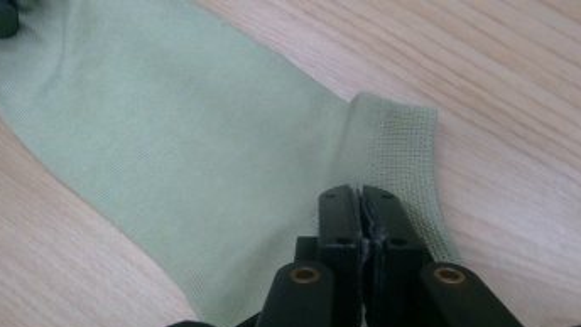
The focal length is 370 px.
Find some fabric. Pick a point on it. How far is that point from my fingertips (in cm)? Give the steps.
Where the fingertips would meet: pixel (347, 223), depth ≈ 11.2 cm
Fabric: pixel (186, 130), depth ≈ 12.2 cm
Ahead = object depth - fingertip depth = 12.2 - 11.2 = 1.0 cm
Right of the fingertips ≈ -5.3 cm
Down from the fingertips ≈ -3.0 cm
Distance = √(ahead² + right² + down²) = √(1.0² + (-5.3)² + (-3.0)²) = 6.2 cm
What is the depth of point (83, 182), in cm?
12.0
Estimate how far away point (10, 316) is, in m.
0.112
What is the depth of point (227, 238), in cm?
11.4
